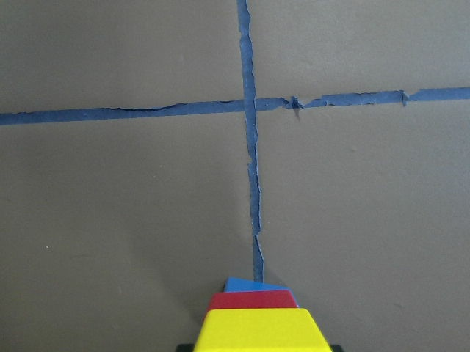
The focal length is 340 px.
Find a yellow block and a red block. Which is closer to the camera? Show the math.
Yellow block: at (277, 329), depth: about 14.5 cm
Red block: at (281, 298), depth: about 19.6 cm
Compare the depths: 14.5 < 19.6
Closer to the camera: yellow block
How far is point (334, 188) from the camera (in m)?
0.27
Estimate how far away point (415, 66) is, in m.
0.28
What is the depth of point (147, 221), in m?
0.27
